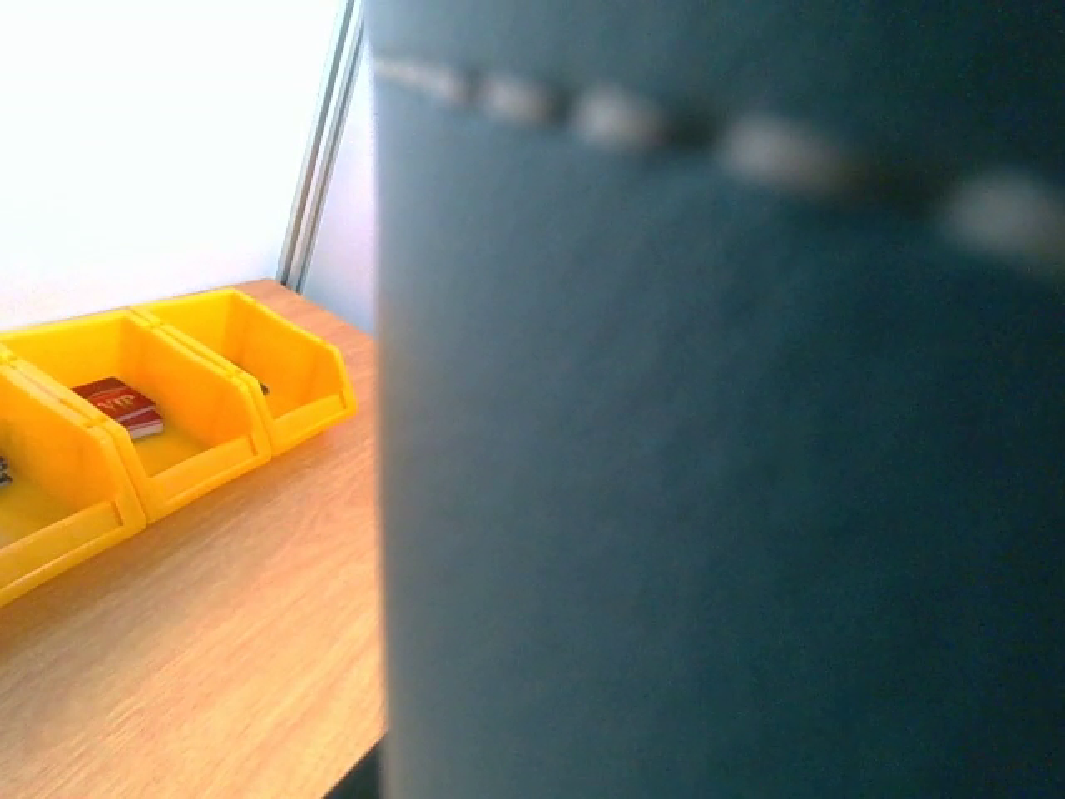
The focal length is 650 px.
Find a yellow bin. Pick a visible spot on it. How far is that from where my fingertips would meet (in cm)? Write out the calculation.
Where the fingertips would meet: at (531, 625), depth ≈ 9.5 cm
Yellow bin: at (293, 373), depth ≈ 65.5 cm
Forward = object depth − fingertip depth = 65.5 − 9.5 = 56.0 cm
Right of the fingertips ≈ -23.6 cm
Down from the fingertips ≈ -5.5 cm
Straight-line distance = √(forward² + right² + down²) = √(56.0² + (-23.6)² + (-5.5)²) = 61.0 cm
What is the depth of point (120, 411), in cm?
53.5
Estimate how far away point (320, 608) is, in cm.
47.2
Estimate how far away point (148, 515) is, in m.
0.443
